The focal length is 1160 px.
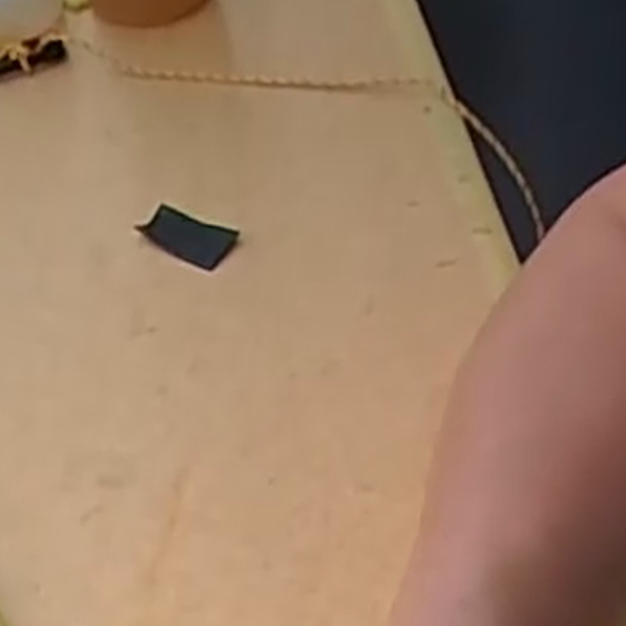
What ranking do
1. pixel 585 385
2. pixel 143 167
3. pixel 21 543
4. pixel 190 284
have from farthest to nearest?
pixel 143 167
pixel 190 284
pixel 21 543
pixel 585 385

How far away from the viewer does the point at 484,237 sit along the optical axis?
1.617 ft

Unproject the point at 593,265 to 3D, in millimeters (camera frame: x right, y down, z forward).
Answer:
(85, -14, 368)

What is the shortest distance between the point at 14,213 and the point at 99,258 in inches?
2.06

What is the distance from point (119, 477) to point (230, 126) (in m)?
0.207

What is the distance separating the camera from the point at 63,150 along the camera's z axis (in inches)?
21.90

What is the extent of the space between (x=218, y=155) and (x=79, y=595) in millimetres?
235

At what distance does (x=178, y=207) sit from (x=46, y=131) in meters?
0.094

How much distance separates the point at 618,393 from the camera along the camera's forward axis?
1.118ft

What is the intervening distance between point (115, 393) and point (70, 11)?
301 mm

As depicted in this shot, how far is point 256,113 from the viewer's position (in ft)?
1.820

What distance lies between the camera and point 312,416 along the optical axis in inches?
16.84

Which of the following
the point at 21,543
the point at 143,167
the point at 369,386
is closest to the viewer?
the point at 21,543

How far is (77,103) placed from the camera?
579 millimetres

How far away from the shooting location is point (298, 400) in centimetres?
43.4

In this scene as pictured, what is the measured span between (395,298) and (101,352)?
0.119 metres

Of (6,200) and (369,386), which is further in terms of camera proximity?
(6,200)

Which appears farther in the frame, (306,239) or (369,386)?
(306,239)

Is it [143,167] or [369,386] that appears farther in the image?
[143,167]

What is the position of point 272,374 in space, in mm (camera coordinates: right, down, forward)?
(-16, 24, 445)

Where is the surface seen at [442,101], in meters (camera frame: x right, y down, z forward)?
(0.058, -0.096, 0.551)

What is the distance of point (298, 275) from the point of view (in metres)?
0.482

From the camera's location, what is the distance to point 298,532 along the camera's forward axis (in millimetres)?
393
